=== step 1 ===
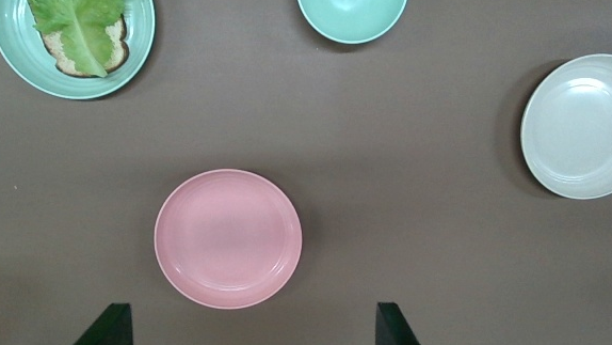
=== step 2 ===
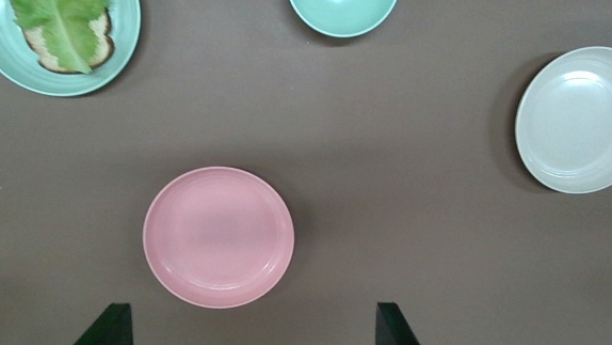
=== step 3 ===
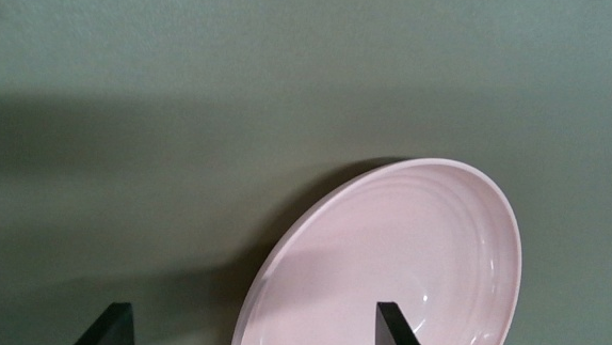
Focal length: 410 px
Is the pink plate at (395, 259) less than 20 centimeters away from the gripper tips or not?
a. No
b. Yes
b
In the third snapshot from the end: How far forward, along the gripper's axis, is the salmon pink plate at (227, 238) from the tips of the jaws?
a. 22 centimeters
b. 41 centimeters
b
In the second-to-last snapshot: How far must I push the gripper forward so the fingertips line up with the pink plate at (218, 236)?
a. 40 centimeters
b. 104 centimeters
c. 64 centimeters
a
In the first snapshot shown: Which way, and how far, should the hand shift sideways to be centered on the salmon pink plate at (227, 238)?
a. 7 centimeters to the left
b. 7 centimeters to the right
a
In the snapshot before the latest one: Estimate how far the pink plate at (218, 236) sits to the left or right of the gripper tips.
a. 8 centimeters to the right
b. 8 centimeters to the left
b
